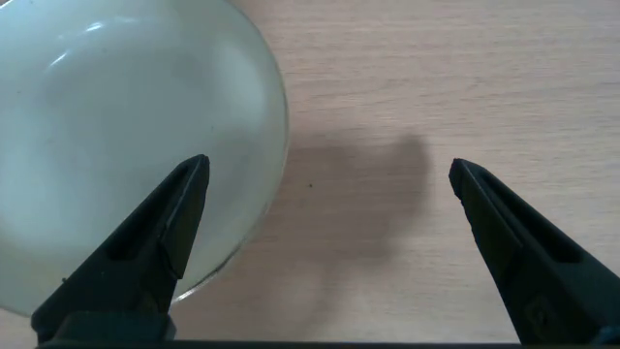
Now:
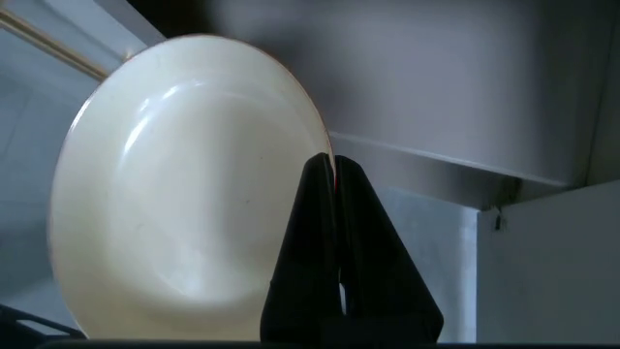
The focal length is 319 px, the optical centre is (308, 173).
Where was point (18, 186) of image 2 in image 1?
out of view
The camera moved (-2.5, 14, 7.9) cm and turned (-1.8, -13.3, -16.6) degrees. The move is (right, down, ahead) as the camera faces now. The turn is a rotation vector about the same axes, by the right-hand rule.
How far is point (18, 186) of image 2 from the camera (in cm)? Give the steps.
In image 1: out of view, so can't triangulate
Depth ≈ 62.6 cm
